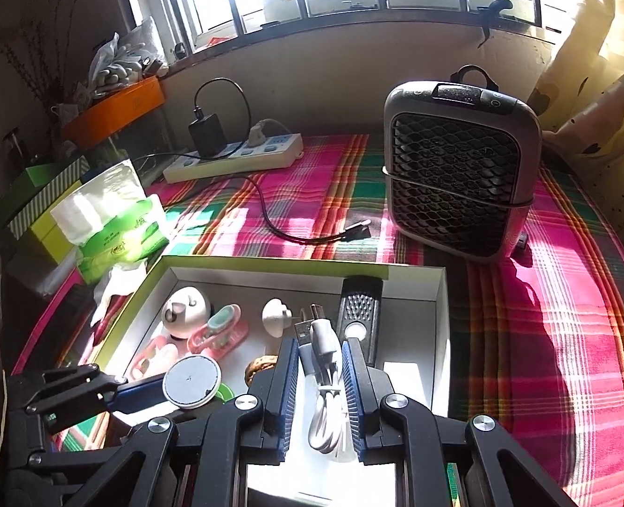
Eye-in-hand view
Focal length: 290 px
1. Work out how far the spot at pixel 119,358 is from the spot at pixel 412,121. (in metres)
0.288 m
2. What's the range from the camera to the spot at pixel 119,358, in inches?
7.5 in
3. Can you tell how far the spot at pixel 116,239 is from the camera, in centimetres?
29.5 cm
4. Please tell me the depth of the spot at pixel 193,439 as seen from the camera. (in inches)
2.5 in
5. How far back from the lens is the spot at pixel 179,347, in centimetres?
20.5 cm
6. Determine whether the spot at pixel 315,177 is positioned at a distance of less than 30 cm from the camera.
No
